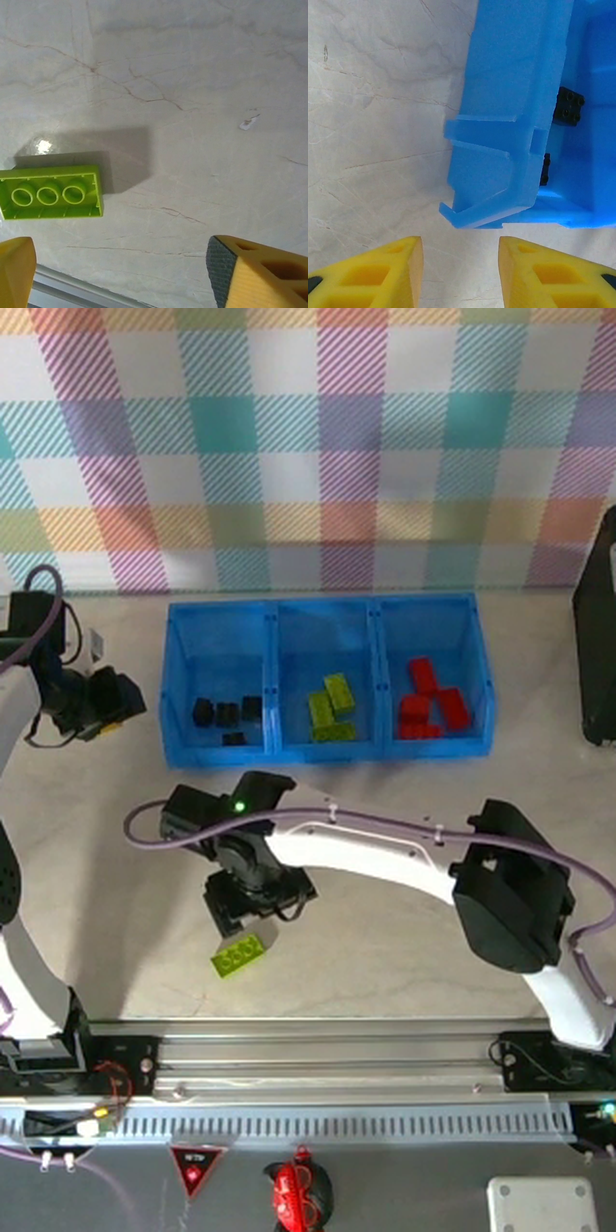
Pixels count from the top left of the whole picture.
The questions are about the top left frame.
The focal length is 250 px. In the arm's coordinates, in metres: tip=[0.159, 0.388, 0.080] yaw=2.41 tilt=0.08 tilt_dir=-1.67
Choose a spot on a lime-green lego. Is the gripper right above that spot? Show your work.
Lime-green lego: pixel (46, 193)
Spot straight below the gripper: (126, 169)
Offset right in the image ≈ -0.049 m
Offset up in the image ≈ -0.013 m
Image right, in the arm's axes = (cos(yaw), sin(yaw)) = (cos(2.41), sin(2.41)) = (-0.744, 0.668)
Image up, in the arm's axes = (-sin(yaw), cos(yaw)) = (-0.668, -0.744)
Move = offset right × image right + offset up × image up = -0.049 × (-0.744, 0.668) + (-0.013) × (-0.668, -0.744) = (0.045, -0.023) m
Target = tip + move = (0.159, 0.388) + (0.045, -0.023) = (0.204, 0.365) m
Distance to move = √(0.045² + (-0.023)²) = 0.051 m
Lined up (within 0.02 m)? 0.051 ≥ 0.02, so no
